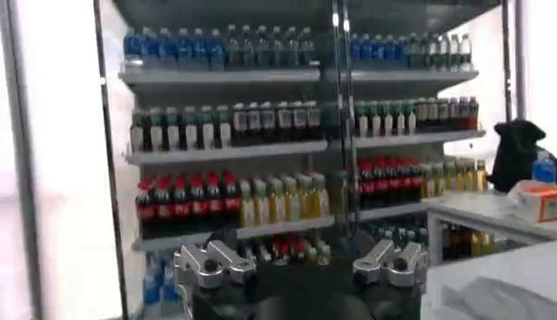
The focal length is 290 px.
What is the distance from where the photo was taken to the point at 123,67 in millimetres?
1221

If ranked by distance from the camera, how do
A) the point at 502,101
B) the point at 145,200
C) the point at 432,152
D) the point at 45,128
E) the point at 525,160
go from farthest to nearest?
the point at 502,101
the point at 432,152
the point at 45,128
the point at 525,160
the point at 145,200

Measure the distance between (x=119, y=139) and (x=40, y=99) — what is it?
909 millimetres

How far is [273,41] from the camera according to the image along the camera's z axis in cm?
135.3

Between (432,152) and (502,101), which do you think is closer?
(432,152)

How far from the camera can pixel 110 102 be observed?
3.517ft

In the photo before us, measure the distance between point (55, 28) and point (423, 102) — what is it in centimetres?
210.6

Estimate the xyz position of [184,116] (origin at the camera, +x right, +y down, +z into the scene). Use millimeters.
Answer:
(-415, -209, 1261)

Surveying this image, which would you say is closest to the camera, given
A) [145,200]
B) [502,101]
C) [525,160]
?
[145,200]

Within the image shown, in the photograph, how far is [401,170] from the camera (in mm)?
1495

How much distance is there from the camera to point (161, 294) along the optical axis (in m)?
1.195

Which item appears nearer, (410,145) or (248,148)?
(248,148)

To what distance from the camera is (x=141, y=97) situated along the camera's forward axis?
146.7cm

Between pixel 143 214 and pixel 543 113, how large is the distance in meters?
3.018

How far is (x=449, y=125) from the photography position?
161.1 cm

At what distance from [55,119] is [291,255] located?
5.040ft

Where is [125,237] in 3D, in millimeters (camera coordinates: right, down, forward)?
(-611, 295, 1135)

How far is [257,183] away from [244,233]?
0.235 metres

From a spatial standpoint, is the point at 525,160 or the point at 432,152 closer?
the point at 525,160

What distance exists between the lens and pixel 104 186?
1.697m

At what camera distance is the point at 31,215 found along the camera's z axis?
159.4 centimetres

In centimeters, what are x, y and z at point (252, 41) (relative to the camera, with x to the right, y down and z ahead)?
(-12.4, -57.0, 133.3)

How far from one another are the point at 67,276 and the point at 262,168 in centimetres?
130.5
